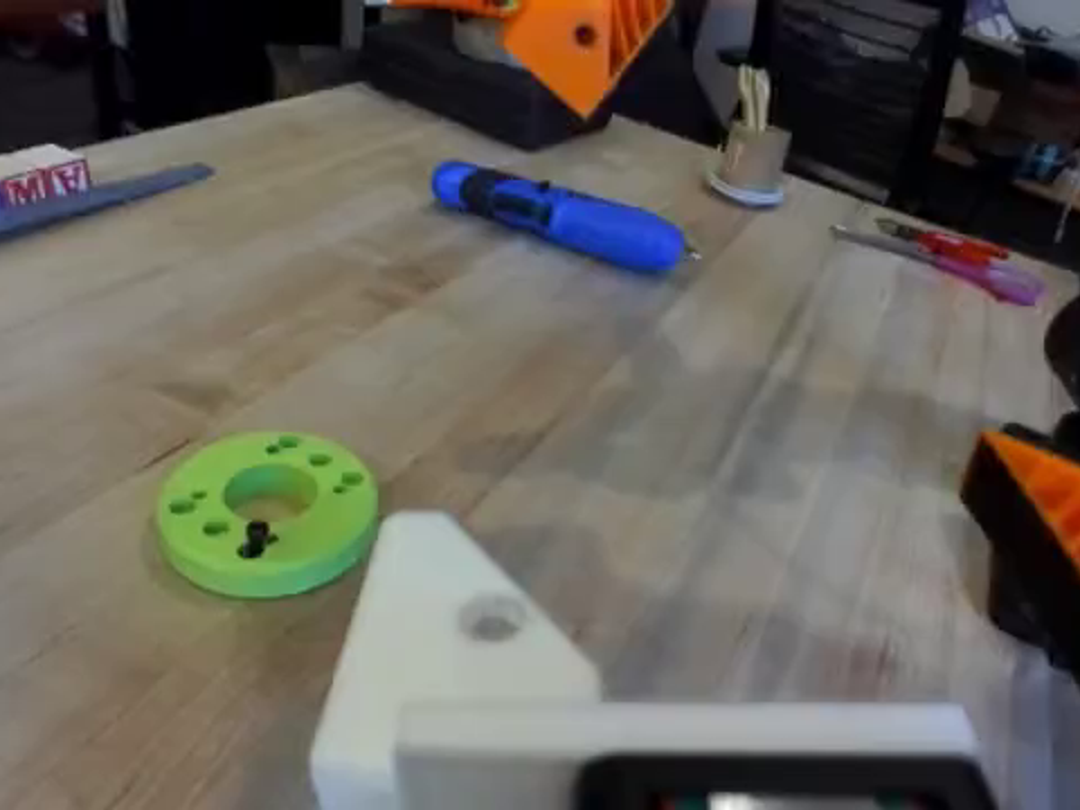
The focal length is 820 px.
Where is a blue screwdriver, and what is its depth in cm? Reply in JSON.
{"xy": [606, 228], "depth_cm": 62.0}
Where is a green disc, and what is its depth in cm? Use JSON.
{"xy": [284, 480], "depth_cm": 36.8}
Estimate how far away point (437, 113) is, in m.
0.845
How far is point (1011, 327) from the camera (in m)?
0.709
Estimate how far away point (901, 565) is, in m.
0.429
